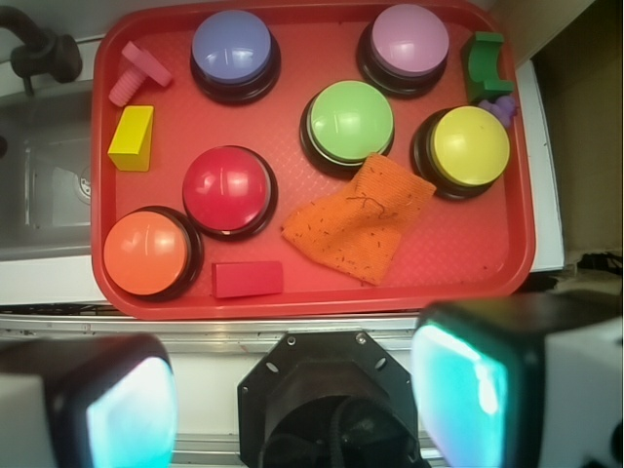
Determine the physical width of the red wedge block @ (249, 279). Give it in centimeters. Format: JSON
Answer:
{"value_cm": 3.1}
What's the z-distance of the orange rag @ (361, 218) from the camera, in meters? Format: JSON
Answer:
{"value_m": 0.268}
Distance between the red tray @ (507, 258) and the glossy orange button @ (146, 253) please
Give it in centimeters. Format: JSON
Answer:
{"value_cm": 32.9}
